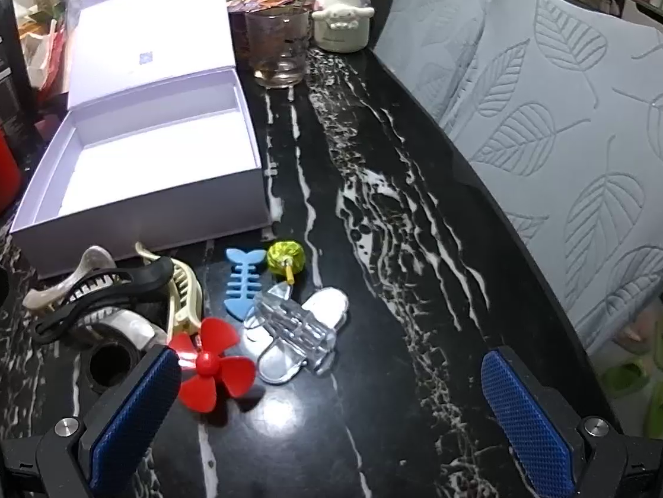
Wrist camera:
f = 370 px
Suppose the yellow-green lollipop is moved to where the black hair clip at <114, 295> now sits. Which way does it go in the image, left or right? Format: JSON

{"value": "left"}

If you had to point to where the red propeller is, would you point left or right of centre? Format: JSON

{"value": "left"}

Which would a lidar pulse from the camera bounce back from later: the white teapot or the yellow-green lollipop? Format: JSON

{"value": "the white teapot"}

If the black hair clip at <114, 295> tows the yellow-green lollipop behind it, which way is the pair heading in the image, left or right? Format: JSON

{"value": "left"}

After a horizontal flip of the picture, which one should I tell a viewer is the leftmost, the red propeller or the white teapot? Format: JSON

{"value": "the white teapot"}

Is `depth(the red propeller) - depth(the white teapot)` negative or positive? Format: JSON

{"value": "negative"}

